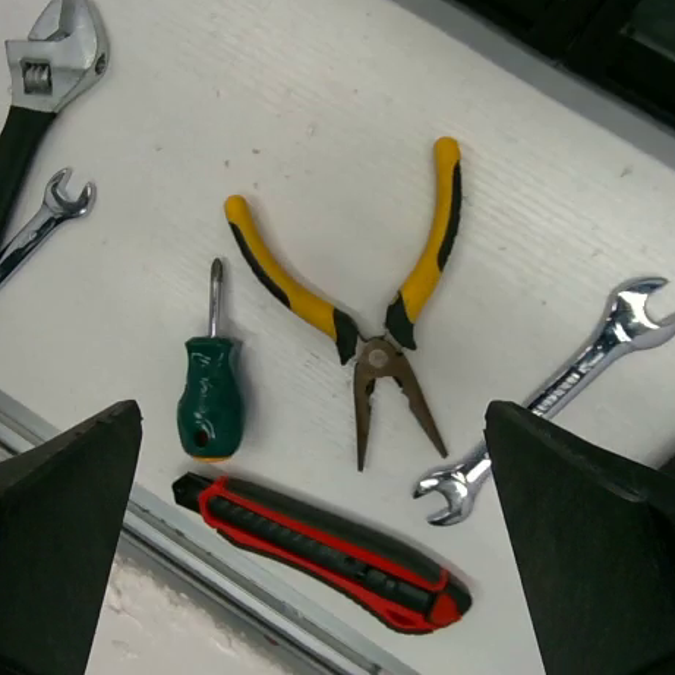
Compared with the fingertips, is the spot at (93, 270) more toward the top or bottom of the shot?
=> Top
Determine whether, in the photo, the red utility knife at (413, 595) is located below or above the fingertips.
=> Below
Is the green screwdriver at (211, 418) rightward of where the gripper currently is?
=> No
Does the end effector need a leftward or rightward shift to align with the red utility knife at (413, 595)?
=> Right
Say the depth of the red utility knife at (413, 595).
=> Approximately 28.1 cm
